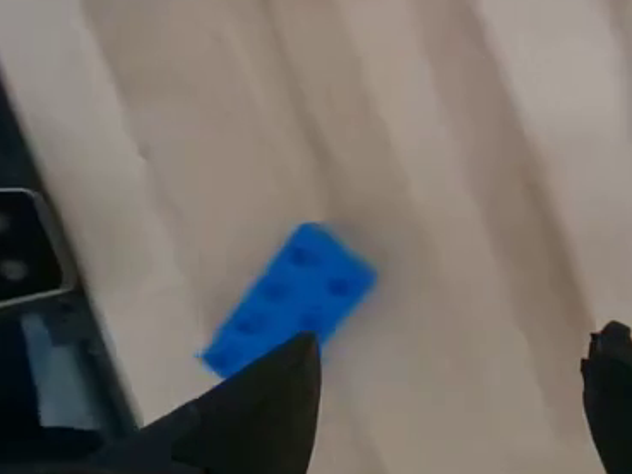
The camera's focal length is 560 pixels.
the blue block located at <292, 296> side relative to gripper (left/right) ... left
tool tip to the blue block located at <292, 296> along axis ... 77 millimetres
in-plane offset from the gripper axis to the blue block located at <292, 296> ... left by 46 millimetres, down by 23 millimetres
